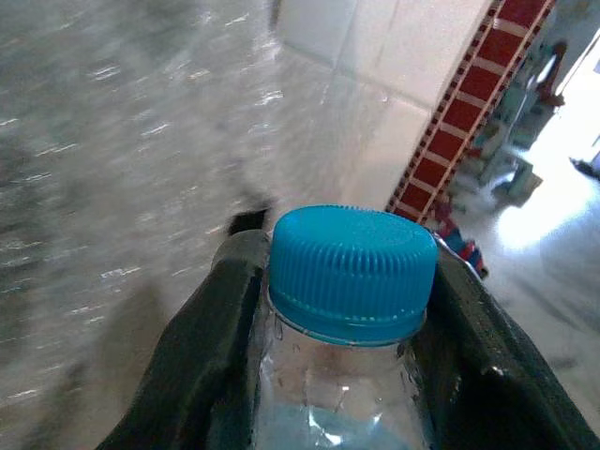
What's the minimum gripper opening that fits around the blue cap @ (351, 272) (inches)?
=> 1.1
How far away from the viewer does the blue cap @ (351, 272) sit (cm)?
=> 5.9
